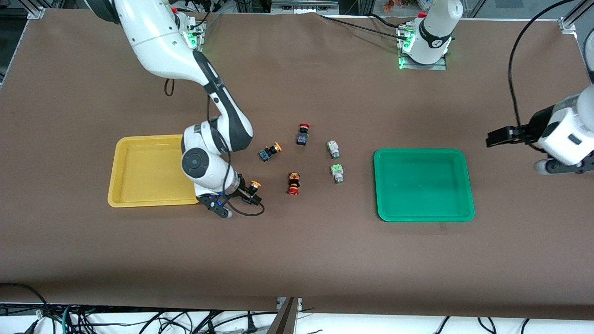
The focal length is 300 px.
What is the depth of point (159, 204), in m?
1.044
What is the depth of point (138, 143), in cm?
113.1
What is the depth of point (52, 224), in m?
1.042
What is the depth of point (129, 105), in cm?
119.3
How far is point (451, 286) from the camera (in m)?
0.978
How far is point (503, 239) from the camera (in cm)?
102.6
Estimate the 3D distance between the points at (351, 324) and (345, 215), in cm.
34.2
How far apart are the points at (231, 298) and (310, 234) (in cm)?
32.4
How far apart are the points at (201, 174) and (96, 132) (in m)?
0.722
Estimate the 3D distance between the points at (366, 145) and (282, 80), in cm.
42.3
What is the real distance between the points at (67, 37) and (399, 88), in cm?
141.7
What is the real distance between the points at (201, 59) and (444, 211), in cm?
91.0
